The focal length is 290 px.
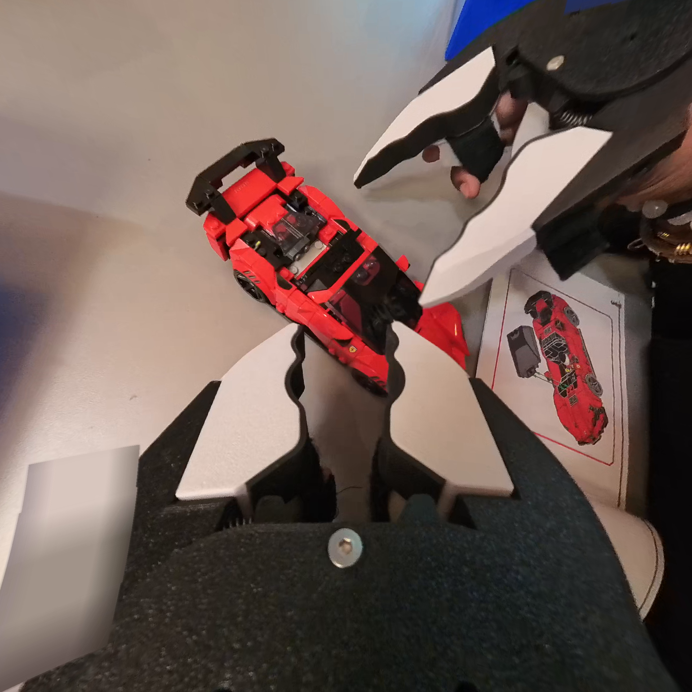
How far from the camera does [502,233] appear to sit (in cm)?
12.4

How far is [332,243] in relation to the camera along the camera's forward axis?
175 mm

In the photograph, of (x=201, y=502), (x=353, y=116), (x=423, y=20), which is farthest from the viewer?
(x=423, y=20)

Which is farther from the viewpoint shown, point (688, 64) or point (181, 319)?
point (181, 319)

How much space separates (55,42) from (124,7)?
0.059 m

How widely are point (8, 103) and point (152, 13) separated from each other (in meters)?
0.124

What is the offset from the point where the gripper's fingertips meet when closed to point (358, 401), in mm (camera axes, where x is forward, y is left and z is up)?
(34, -8, -43)

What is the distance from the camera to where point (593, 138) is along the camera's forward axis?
110mm

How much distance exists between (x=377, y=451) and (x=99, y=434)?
14.5 centimetres

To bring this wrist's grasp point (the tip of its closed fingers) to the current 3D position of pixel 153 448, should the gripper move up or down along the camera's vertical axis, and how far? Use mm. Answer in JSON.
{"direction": "down", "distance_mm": 34}

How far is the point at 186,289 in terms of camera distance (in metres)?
0.172

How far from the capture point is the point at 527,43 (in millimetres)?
131

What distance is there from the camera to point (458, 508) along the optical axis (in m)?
0.062

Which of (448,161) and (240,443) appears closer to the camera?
(240,443)

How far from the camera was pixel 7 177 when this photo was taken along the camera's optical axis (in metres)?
0.164

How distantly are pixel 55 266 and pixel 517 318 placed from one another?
29.6cm

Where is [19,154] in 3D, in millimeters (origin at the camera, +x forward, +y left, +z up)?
(169, 190, 111)

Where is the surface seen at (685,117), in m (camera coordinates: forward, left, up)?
(0.097, -0.113, 0.076)

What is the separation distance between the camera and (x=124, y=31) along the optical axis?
0.206 meters

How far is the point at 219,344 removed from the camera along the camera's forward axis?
16.8 centimetres

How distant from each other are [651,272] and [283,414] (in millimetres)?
369

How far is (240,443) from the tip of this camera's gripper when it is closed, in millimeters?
83

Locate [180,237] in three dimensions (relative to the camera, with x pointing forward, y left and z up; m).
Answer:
(0.179, 0.102, 0.067)

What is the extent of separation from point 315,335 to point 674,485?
0.843 ft

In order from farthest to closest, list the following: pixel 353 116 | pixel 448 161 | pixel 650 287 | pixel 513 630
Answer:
1. pixel 650 287
2. pixel 353 116
3. pixel 448 161
4. pixel 513 630

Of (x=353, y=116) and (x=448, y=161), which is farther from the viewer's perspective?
(x=353, y=116)

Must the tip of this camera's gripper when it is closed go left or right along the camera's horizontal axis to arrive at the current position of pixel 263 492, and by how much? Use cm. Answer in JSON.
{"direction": "left", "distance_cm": 1.8}
